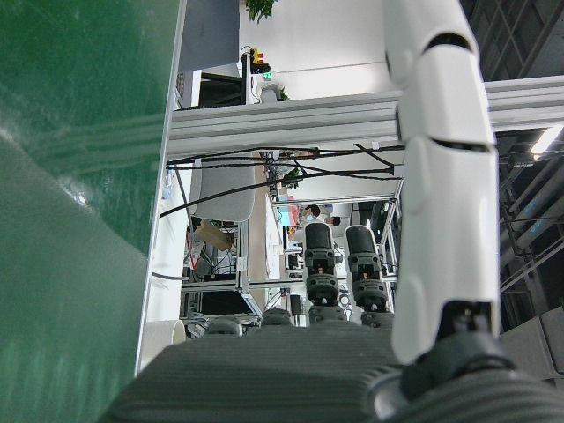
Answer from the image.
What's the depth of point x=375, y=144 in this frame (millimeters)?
I'd estimate 523 mm.
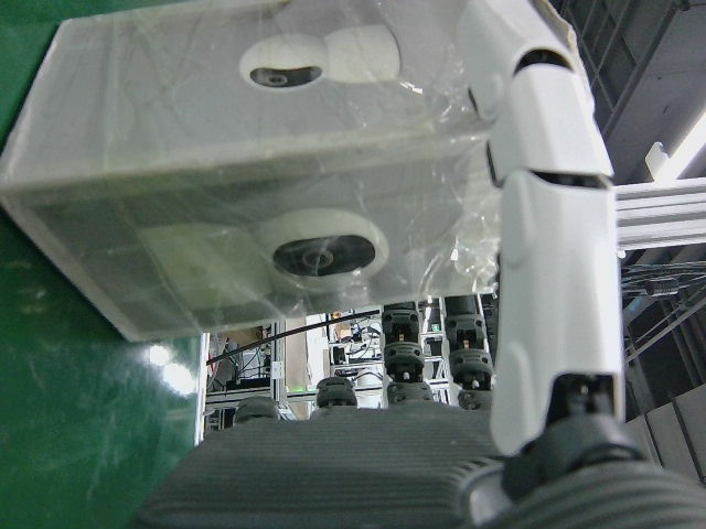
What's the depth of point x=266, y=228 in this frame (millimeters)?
I'd estimate 164 mm.
